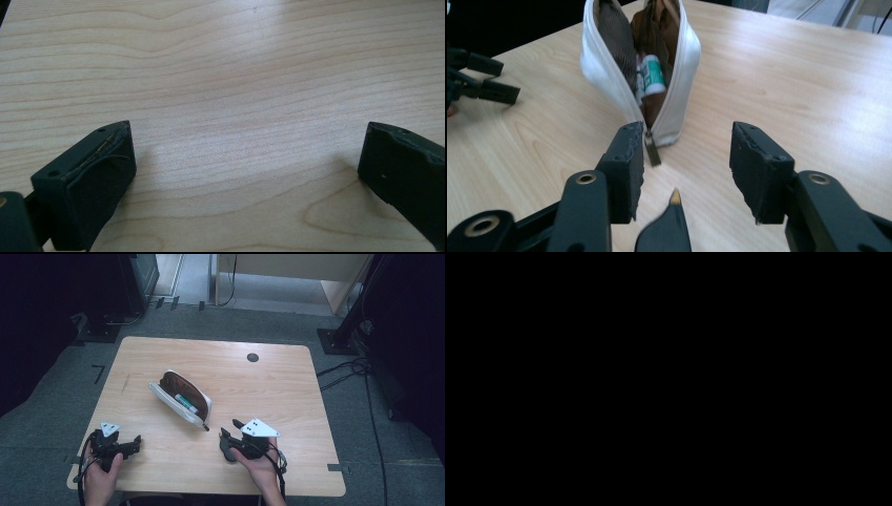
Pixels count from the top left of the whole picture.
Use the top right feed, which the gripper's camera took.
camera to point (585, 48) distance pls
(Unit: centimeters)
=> 17.1 cm
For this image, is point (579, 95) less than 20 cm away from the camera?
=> no
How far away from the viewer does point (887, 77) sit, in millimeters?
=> 284 mm
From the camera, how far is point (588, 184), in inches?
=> 2.5 in
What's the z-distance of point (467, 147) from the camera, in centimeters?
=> 24.7 cm
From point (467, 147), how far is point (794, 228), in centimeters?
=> 31.4 cm
